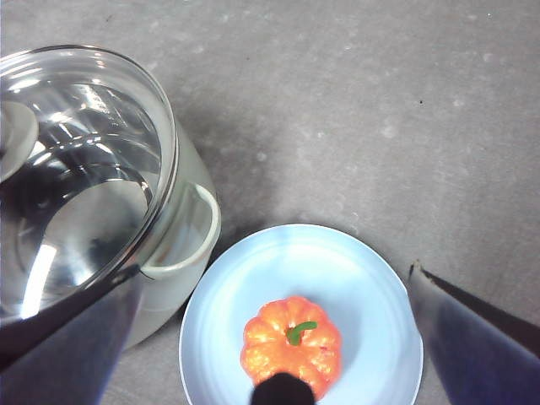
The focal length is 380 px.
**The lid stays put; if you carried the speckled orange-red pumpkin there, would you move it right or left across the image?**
Left.

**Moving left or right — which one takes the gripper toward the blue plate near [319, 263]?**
Right.

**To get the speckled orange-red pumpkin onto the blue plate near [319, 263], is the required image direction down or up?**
Up.

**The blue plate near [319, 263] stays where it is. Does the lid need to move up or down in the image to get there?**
Down.

